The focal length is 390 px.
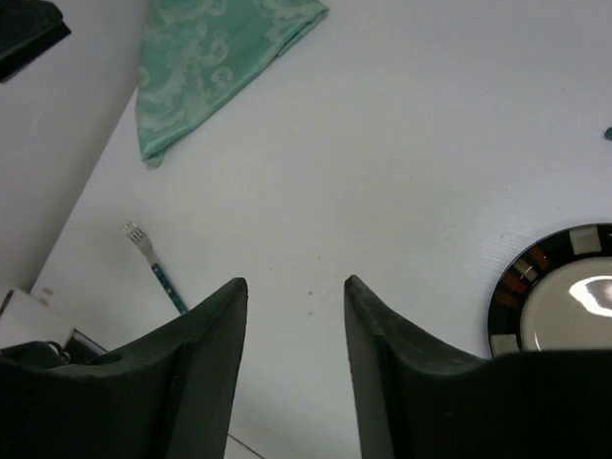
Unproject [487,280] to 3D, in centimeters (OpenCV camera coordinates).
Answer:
(20.1, 5.6, 42.8)

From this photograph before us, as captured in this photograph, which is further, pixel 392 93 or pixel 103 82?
pixel 103 82

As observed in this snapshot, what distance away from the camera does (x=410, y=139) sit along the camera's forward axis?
518 mm

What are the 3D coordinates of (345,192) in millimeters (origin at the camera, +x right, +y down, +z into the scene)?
(53, -50, 530)

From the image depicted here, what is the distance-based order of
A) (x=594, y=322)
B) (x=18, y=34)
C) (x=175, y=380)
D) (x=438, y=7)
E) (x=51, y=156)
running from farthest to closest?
(x=51, y=156), (x=438, y=7), (x=594, y=322), (x=18, y=34), (x=175, y=380)

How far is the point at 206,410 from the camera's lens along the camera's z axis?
9.3cm

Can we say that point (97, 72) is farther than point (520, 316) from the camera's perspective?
Yes

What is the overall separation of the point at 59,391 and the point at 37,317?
802mm

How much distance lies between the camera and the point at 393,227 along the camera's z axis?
19.35 inches

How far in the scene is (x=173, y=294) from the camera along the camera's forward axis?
58.9cm

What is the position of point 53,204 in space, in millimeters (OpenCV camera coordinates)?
(-487, -49, 751)

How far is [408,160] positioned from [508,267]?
18.3 centimetres

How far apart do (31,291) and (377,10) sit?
811 mm

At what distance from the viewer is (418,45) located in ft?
1.853

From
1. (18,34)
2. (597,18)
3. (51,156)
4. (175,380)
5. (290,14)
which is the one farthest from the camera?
(51,156)

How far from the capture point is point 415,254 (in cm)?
46.9

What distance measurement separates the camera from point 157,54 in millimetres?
752

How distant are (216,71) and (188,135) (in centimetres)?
12.5

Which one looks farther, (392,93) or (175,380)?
(392,93)

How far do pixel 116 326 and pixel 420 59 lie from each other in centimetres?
61.6

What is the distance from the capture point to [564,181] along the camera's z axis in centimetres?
43.1

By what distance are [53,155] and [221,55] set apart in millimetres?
364

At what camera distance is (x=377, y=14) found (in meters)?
0.613
